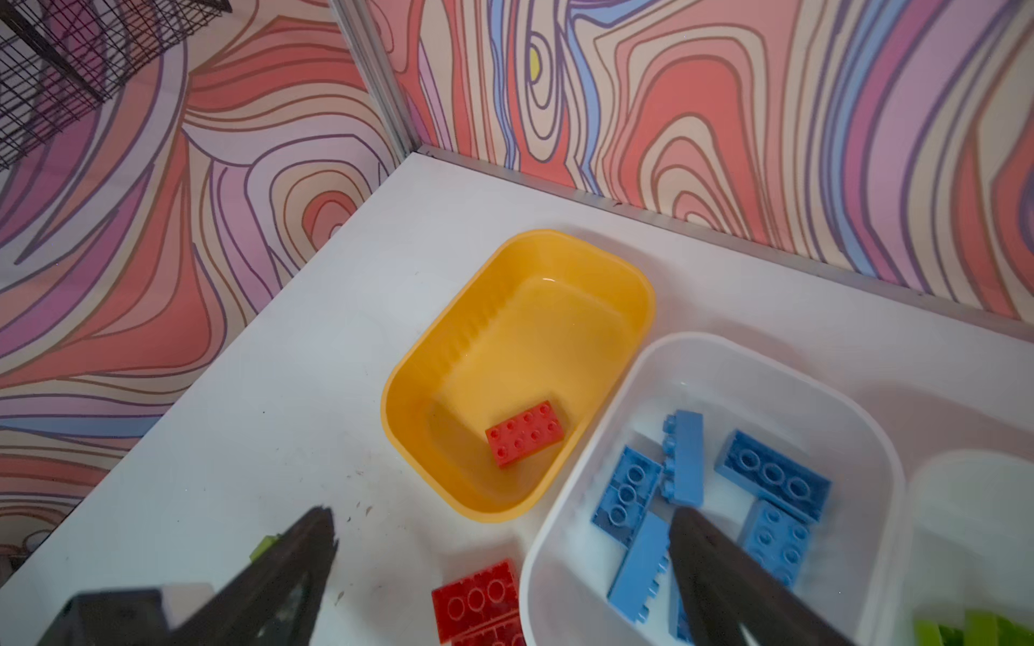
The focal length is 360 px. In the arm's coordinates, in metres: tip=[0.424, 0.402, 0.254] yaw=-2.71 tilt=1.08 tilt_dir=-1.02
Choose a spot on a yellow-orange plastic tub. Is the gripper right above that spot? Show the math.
Yellow-orange plastic tub: pixel (503, 313)
Where the gripper would land: (555, 564)
Error right in the image ≈ -0.037 m
Error up in the image ≈ 0.224 m
Image right, in the arm's axes = (cos(yaw), sin(yaw)) = (cos(-2.71), sin(-2.71)) = (-0.908, -0.418)
Image up, in the arm's axes = (-sin(yaw), cos(yaw)) = (0.418, -0.908)
Move = error right · image right + error up · image up = -0.037 · (-0.908, -0.418) + 0.224 · (0.418, -0.908) = (0.127, -0.188) m
New position = tip + move = (0.424, 0.402) + (0.127, -0.188) = (0.551, 0.214) m
Length of the move = √(0.127² + (-0.188)²) = 0.227 m
Lined up (within 0.02 m)? 0.227 ≥ 0.02, so no
